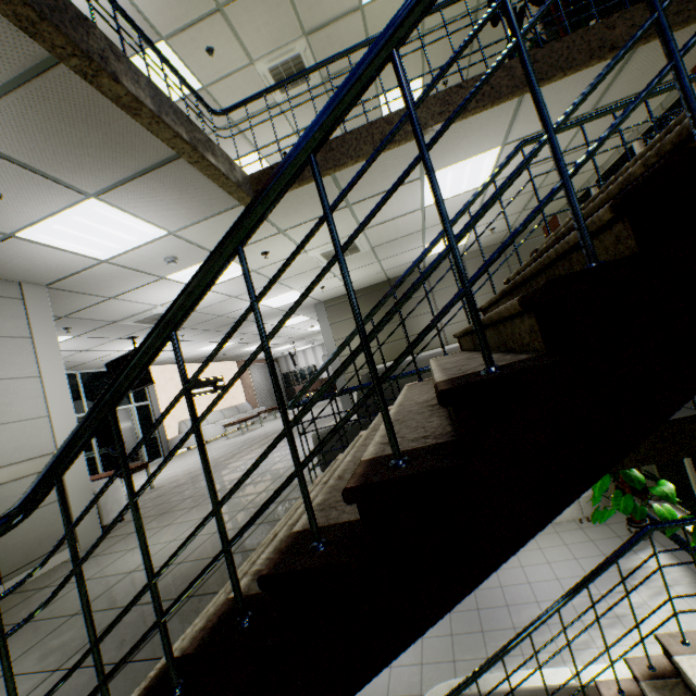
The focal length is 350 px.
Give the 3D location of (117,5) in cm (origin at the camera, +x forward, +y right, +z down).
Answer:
(276, -183, -272)

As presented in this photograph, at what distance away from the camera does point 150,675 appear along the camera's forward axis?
56.2 inches

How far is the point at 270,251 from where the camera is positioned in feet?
17.9

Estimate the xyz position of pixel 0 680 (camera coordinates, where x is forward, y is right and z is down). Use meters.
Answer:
(1.99, -1.99, 1.90)

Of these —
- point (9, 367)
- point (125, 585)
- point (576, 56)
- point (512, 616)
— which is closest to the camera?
point (125, 585)

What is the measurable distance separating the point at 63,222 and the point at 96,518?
11.4 feet

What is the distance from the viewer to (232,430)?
47.9ft

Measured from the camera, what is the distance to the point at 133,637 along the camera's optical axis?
2039 millimetres

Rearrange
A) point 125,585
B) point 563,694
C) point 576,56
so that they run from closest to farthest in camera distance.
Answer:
point 125,585
point 576,56
point 563,694

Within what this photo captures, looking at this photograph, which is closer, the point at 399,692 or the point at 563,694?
the point at 563,694

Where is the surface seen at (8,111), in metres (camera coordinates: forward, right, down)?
(2.17, -2.12, -1.48)

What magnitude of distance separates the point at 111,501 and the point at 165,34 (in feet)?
22.3

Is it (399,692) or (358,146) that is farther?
(399,692)

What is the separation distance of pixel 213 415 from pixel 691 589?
14419 millimetres

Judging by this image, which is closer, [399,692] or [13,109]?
[13,109]

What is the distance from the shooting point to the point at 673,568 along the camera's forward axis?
5852mm

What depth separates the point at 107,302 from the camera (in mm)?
5641

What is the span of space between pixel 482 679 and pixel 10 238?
7151mm

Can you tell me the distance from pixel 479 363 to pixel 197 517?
409cm

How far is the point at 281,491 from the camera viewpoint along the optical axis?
1002mm

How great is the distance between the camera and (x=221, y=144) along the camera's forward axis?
775 centimetres

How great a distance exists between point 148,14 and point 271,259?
146 inches

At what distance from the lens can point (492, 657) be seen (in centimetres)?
319
